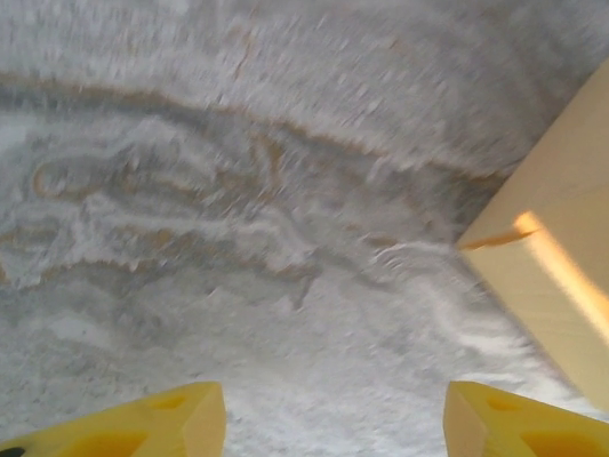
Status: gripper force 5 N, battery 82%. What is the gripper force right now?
The gripper force is 5 N.
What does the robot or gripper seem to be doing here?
The open gripper seems to be hovering over a marbled surface, perhaps getting ready to approach something.
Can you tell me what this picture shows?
It shows a grey marbled surface with brown veins, a pale yellow boxy object at the right edge, and two yellow gripper fingers at the bottom.
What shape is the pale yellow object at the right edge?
The part in view looks boxy, with straight edges and a sharp corner.
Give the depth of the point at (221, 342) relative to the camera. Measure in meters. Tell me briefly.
Maybe 0.149 metres.
